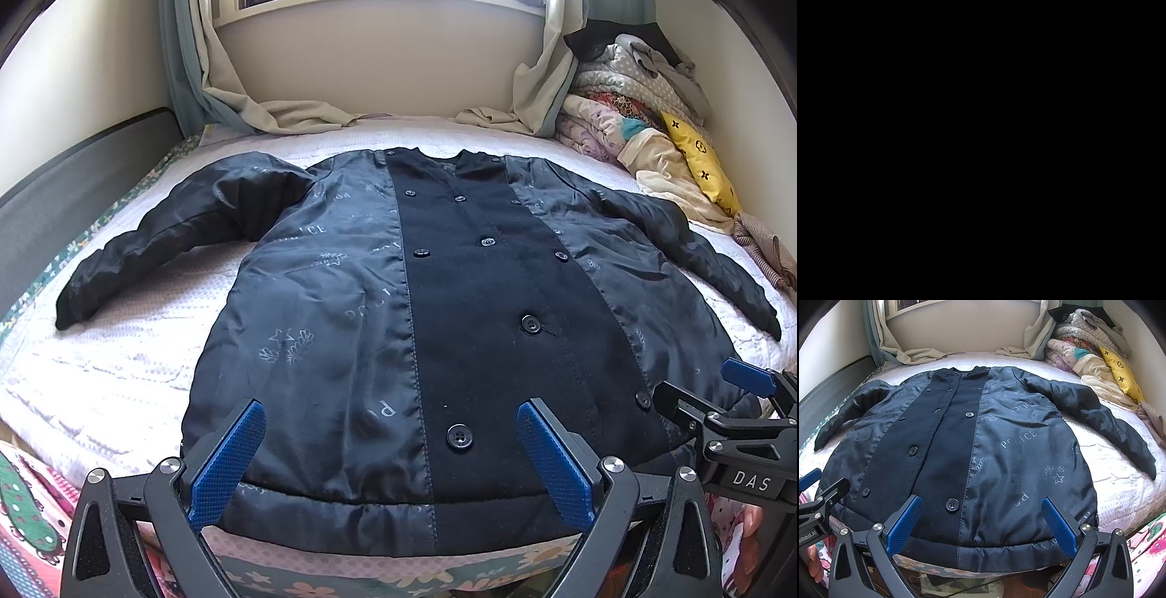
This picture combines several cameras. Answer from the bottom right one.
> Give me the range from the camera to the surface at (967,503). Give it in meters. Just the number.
0.132
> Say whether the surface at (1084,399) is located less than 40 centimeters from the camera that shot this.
yes
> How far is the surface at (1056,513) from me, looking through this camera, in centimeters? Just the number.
8.2
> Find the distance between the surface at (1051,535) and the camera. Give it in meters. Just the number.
0.102
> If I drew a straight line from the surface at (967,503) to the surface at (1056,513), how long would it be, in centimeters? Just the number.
8.3
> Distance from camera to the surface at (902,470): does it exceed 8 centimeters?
yes
